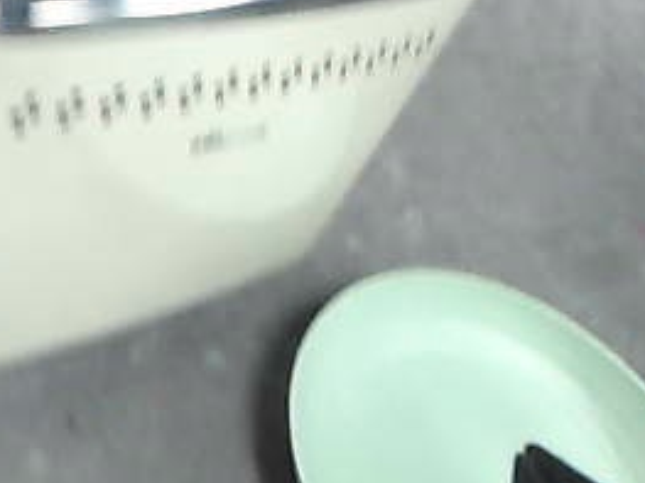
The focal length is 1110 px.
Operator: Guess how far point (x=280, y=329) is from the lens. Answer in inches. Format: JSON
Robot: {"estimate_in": 19.2}
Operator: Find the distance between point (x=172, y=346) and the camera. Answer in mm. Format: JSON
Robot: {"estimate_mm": 453}
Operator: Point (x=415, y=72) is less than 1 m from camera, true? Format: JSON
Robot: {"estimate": true}
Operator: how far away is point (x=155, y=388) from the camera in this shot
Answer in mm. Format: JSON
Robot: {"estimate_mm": 435}
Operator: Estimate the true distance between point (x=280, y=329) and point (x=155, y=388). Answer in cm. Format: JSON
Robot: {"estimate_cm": 7.3}
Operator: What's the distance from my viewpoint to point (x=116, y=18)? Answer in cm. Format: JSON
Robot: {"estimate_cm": 28.0}
